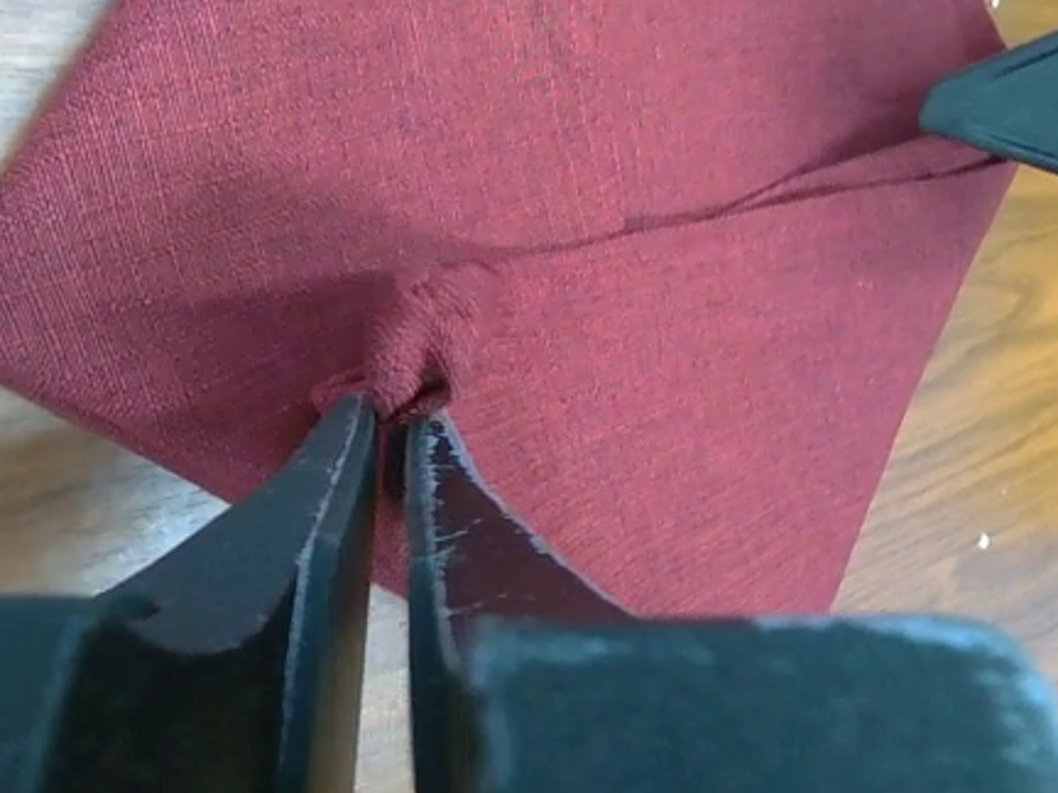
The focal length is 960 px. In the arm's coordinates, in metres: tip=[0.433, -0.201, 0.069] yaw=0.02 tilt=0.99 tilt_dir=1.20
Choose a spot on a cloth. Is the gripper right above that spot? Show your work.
Cloth: pixel (495, 101)
Spot straight below the gripper: (289, 402)
Offset right in the picture: about 0.053 m
Offset up in the picture: about 0.066 m
Picture right, in the arm's axes = (cos(yaw), sin(yaw)) = (cos(0.02), sin(0.02)) = (1.000, 0.020)
Picture up, in the arm's axes = (-sin(yaw), cos(yaw)) = (-0.020, 1.000)
Move = offset right * picture right + offset up * picture up = 0.053 * (1.000, 0.020) + 0.066 * (-0.020, 1.000) = (0.052, 0.067) m
New position = tip + move = (0.433, -0.201) + (0.052, 0.067) = (0.485, -0.134) m
Length of the move = sqrt(0.052^2 + 0.067^2) = 0.085 m
Lined up (within 0.02 m)? 0.085 >= 0.02, so no
